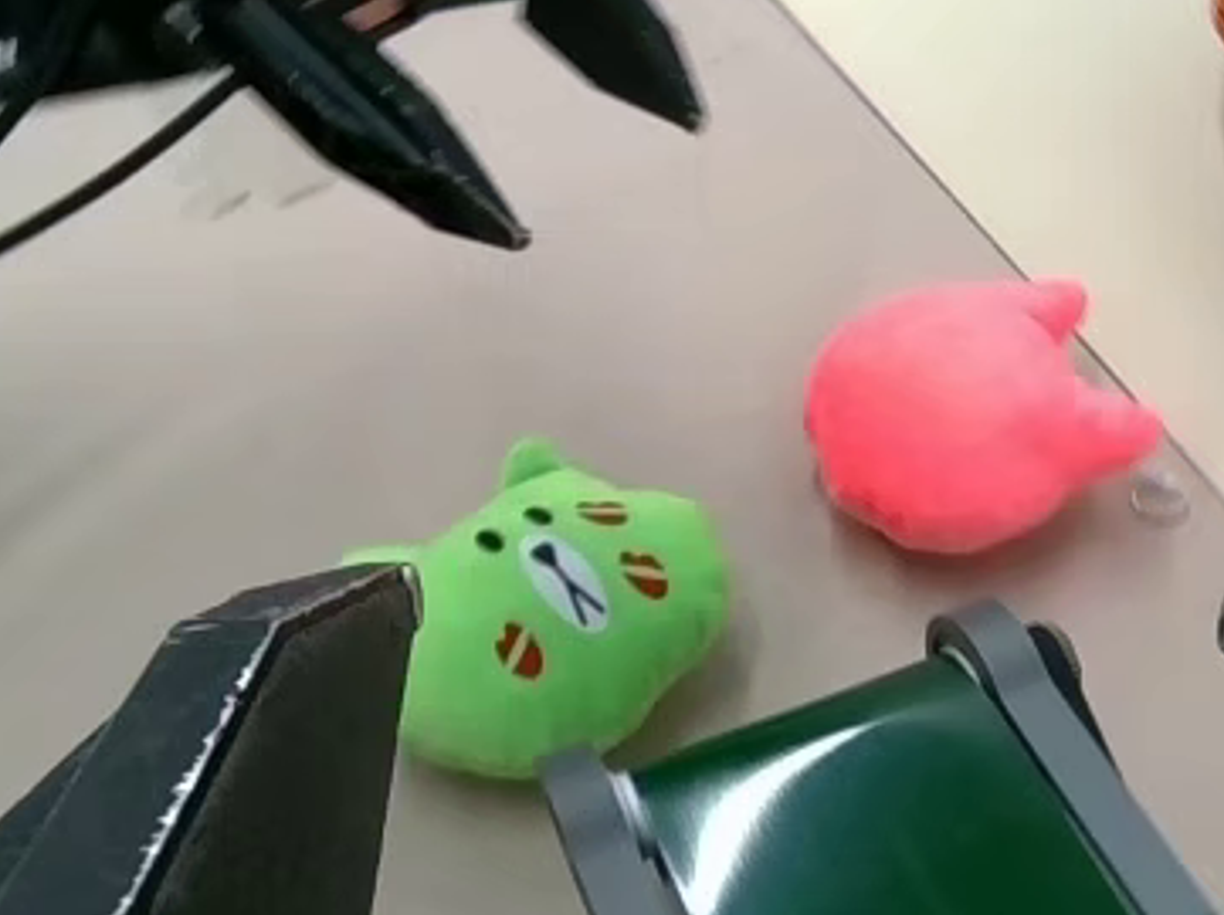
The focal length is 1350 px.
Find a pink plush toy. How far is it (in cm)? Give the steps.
Location: (957, 428)
Endpoints: (825, 491), (1063, 353)
Apparent size = √((1063 − 825)² + (491 − 353)²) = 275 px
Real size ≈ 8.0 cm
Distance from the camera = focal length × real size / apparent size = 1350 × 8.0 / 275 = 39.3 cm
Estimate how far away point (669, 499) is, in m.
0.36
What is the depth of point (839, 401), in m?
0.40
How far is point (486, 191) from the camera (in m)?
0.27
